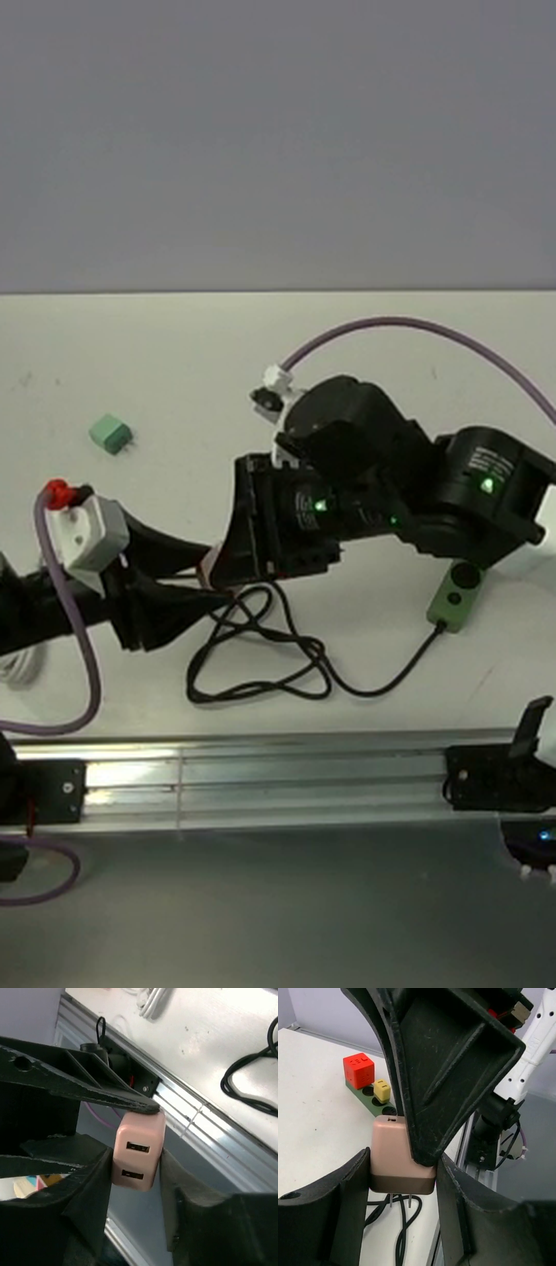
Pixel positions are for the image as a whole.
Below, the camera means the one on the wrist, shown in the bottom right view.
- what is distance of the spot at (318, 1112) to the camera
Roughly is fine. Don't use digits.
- Five hundred fifty-two millimetres.
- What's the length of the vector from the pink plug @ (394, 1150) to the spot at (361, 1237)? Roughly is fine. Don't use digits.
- Forty-eight millimetres.
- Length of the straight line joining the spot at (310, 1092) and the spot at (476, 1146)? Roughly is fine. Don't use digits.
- Four hundred forty-four millimetres.
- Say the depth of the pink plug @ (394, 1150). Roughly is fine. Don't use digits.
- One hundred twenty-seven millimetres.
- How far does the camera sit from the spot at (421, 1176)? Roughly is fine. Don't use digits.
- One hundred thirty millimetres.
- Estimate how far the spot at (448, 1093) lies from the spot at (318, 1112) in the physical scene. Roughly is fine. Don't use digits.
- Five hundred seven millimetres.
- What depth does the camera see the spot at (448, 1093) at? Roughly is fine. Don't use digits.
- One hundred sixteen millimetres.
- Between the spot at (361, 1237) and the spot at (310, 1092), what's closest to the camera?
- The spot at (361, 1237).
